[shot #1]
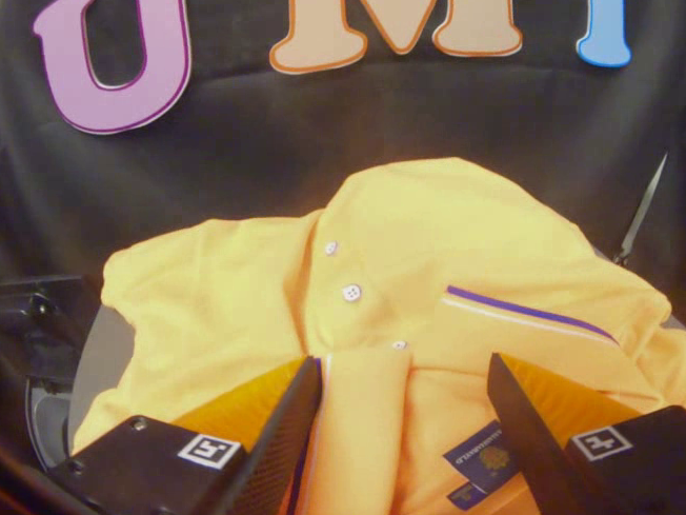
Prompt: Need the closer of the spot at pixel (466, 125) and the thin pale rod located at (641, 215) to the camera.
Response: the spot at pixel (466, 125)

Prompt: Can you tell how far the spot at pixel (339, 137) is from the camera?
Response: 0.434 m

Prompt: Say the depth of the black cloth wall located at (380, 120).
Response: 0.420 m

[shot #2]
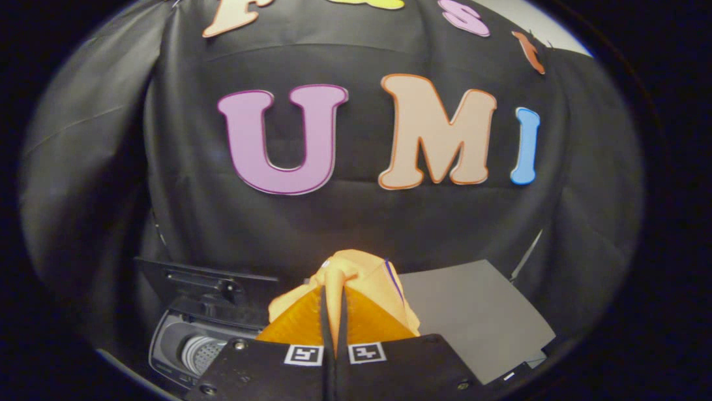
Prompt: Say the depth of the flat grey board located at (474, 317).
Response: 0.352 m

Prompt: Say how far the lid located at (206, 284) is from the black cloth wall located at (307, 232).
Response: 0.313 m

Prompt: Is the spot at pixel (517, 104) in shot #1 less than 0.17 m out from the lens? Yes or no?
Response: no

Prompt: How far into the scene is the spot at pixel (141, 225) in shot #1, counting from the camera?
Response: 0.498 m

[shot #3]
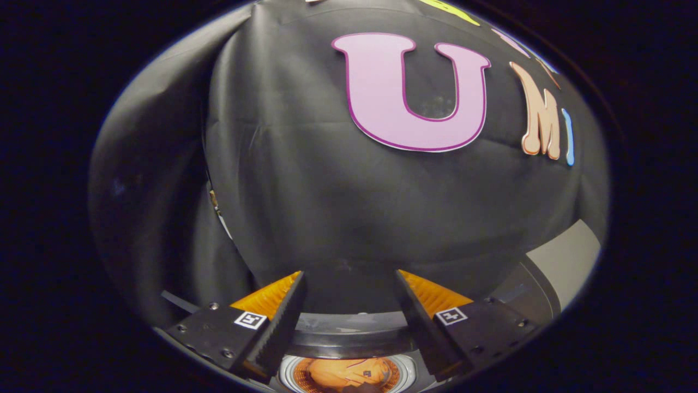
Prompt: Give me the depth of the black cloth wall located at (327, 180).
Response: 0.304 m

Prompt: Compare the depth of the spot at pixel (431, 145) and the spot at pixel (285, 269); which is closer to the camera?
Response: the spot at pixel (431, 145)

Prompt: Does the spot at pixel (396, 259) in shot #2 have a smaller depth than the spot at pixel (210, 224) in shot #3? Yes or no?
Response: no

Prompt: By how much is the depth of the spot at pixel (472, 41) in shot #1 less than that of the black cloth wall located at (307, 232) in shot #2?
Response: 0.220 m

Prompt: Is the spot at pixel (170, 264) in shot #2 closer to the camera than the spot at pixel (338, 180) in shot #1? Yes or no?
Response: yes

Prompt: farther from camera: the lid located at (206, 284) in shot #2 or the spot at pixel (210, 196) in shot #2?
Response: the spot at pixel (210, 196) in shot #2

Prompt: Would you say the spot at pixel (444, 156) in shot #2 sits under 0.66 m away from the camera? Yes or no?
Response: yes

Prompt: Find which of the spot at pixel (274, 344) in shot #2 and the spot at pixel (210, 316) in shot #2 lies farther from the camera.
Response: the spot at pixel (210, 316) in shot #2

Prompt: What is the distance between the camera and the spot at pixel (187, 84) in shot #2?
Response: 0.330 m

